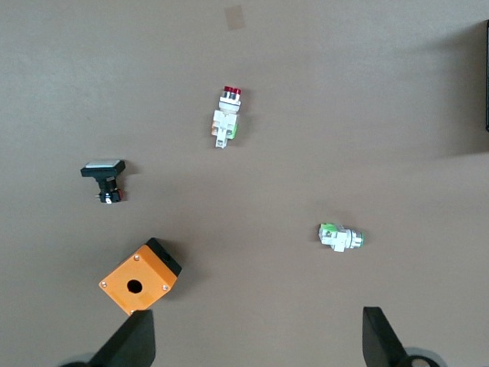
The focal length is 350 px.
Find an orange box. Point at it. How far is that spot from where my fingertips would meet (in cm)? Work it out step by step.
Where the fingertips would meet: pixel (260, 316), depth ~ 16.4 cm
Orange box: pixel (140, 276), depth ~ 48.9 cm
Forward = object depth - fingertip depth = 48.9 - 16.4 = 32.5 cm
Right of the fingertips ~ -18.7 cm
Down from the fingertips ~ 6.7 cm
Distance = sqrt(forward**2 + right**2 + down**2) = sqrt(32.5**2 + (-18.7)**2 + 6.7**2) = 38.1 cm
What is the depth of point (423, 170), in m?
0.527
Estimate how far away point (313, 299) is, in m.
0.573
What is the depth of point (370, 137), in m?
0.515
